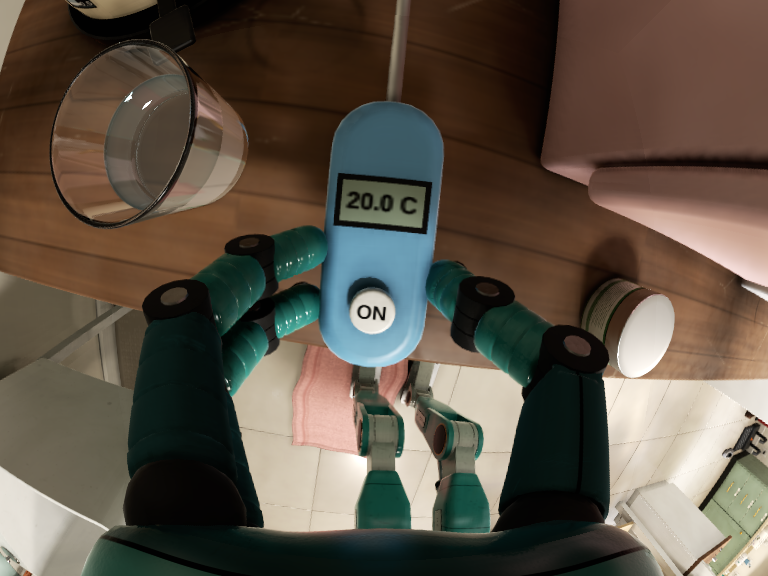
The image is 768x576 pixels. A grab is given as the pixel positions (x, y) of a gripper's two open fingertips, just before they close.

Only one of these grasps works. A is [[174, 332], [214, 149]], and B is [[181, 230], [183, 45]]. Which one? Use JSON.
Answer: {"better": "B", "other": "finger_hits_object"}

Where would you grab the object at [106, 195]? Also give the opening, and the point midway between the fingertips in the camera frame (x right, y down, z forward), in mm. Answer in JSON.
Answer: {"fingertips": [[163, 222], [210, 75]], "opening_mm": 90, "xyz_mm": [-114, -80, 164]}

